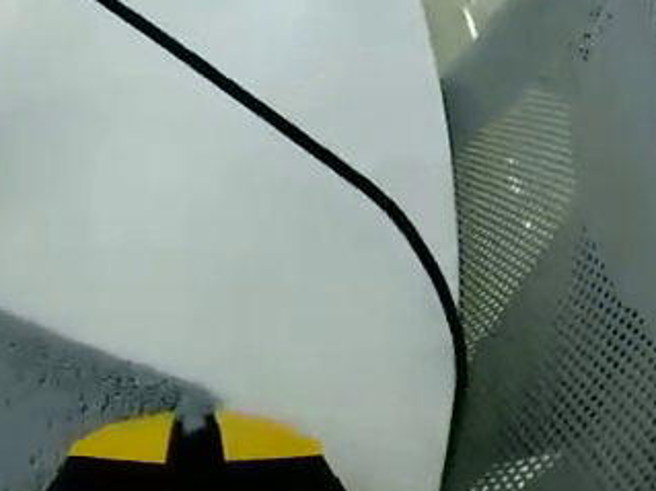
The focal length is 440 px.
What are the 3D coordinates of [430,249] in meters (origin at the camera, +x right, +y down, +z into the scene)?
(0.043, 0.002, 0.178)

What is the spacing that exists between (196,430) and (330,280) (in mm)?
73

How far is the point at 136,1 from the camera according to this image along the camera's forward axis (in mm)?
281

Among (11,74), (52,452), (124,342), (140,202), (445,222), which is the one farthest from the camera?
(11,74)

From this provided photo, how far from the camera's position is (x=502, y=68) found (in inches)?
8.45

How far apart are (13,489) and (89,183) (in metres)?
0.13

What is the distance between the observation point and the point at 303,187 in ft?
0.61

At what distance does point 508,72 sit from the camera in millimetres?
209

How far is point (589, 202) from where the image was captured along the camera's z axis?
0.14 metres

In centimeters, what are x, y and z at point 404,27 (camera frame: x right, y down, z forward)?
(6.5, -16.0, 29.8)

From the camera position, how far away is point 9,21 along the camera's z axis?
253mm

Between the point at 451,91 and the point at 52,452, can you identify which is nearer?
the point at 52,452

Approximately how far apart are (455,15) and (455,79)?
2.48 meters

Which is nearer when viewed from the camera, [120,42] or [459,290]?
[459,290]

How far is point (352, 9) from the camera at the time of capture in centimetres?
30.5

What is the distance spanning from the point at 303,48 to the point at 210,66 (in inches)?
2.72

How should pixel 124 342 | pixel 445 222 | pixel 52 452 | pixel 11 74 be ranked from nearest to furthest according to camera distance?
pixel 52 452 < pixel 124 342 < pixel 445 222 < pixel 11 74

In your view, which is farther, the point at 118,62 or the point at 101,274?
the point at 118,62

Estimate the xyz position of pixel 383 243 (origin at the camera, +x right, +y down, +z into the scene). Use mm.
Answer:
(23, -1, 175)

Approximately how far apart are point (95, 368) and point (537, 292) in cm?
15.6

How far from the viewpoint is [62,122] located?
0.19 metres

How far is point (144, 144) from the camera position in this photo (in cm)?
18.6
